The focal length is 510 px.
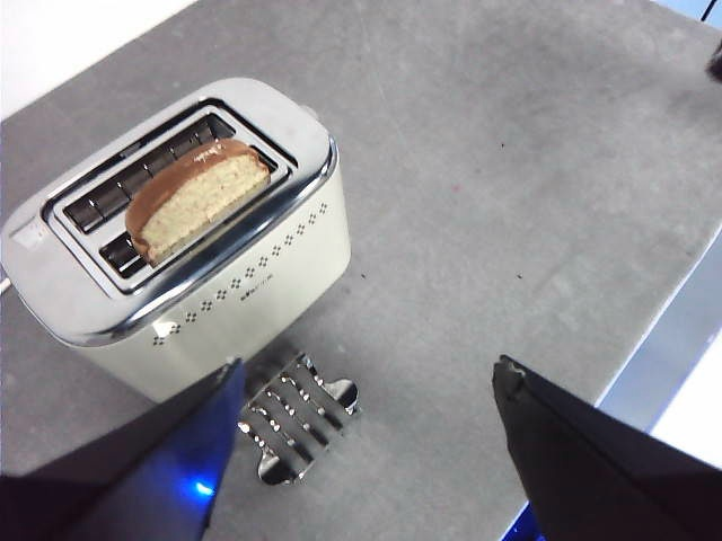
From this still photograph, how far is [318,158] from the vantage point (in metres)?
0.41

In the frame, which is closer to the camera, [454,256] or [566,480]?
[566,480]

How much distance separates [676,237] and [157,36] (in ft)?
2.44

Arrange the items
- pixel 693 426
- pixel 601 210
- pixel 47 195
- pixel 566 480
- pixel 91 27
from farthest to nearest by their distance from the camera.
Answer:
pixel 91 27 → pixel 601 210 → pixel 693 426 → pixel 47 195 → pixel 566 480

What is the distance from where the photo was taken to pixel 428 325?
524mm

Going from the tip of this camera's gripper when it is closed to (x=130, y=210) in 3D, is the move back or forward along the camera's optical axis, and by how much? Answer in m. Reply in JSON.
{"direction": "forward", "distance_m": 0.205}

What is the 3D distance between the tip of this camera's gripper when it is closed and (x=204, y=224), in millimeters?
276

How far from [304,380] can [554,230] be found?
1.044ft

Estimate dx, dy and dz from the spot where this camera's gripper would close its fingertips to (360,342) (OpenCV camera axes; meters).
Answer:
(-0.009, 0.045, 0.385)

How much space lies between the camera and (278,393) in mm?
494

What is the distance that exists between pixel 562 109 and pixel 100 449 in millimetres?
691

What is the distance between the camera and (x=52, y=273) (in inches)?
14.28

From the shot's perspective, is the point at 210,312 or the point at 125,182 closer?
the point at 210,312

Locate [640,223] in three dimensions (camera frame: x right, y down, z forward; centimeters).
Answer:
(30.0, -5.3, 57.1)

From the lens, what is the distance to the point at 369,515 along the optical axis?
44.0 cm

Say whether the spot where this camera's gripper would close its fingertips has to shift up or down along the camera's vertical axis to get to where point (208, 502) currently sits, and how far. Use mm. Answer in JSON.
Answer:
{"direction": "down", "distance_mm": 22}

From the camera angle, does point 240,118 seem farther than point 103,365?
Yes

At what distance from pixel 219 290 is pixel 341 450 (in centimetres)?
19.3

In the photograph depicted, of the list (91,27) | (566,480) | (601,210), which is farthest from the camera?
(91,27)

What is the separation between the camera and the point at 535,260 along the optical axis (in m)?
0.55

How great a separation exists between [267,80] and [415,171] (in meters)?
0.26

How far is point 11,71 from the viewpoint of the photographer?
0.66 m

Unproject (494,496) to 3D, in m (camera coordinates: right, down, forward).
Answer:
(0.108, 0.195, 0.444)

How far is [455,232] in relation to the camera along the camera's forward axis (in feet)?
1.90

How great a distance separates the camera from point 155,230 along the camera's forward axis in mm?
346

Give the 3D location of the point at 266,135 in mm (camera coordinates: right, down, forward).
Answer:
(-84, -111, 418)

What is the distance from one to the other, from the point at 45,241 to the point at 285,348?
23.1cm
